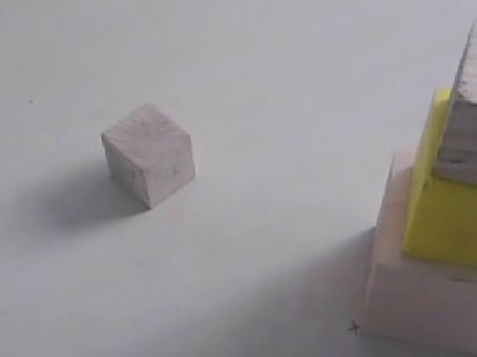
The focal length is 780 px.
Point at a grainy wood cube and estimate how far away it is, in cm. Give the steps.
Position in the image: (147, 149)
Edge pixels: (123, 120), (176, 191)
Apparent size = √((176 − 123)² + (191 − 120)²) = 89 px
True size ≈ 5.4 cm
Depth = focal length × true size / apparent size = 780 × 5.4 / 89 = 47.3 cm
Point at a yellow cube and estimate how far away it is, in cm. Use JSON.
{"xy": [461, 222], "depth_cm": 36.5}
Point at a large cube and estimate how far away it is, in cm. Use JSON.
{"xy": [420, 302], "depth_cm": 41.7}
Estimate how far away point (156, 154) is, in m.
0.47
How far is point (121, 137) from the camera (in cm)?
47.2
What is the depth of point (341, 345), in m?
0.46
